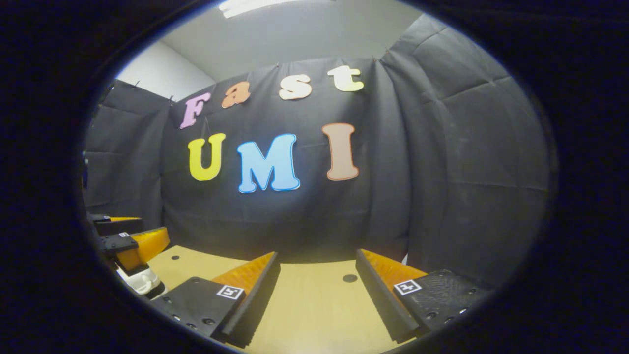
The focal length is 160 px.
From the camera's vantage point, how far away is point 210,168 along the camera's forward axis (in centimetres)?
80.2

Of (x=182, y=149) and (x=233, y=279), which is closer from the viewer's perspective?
(x=233, y=279)

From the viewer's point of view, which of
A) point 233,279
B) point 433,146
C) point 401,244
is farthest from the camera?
point 401,244

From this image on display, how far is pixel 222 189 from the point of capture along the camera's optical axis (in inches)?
31.66

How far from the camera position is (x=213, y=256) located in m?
0.635

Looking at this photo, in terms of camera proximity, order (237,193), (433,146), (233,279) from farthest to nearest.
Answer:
(237,193), (433,146), (233,279)

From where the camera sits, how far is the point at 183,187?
0.762 meters

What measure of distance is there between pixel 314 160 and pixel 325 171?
8.6cm

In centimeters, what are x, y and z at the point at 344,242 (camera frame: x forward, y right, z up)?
(71.5, 14.4, -33.8)

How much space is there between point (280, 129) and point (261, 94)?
0.419 m

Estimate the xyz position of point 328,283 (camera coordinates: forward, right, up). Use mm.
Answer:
(454, 47, -414)

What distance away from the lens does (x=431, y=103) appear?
0.539 meters

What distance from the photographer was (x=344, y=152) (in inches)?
30.31

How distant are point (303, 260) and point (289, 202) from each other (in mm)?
352

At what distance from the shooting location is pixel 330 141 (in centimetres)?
78.6

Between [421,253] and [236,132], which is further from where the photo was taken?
[236,132]

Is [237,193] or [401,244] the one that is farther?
[237,193]

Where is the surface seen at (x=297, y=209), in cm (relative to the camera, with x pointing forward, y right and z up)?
(74.2, -8.3, -15.4)

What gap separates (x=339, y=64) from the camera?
3.156ft

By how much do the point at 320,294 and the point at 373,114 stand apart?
1.000 metres

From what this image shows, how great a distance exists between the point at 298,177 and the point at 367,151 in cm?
38.8

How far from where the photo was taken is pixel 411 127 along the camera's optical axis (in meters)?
0.684

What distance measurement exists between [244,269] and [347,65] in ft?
4.842
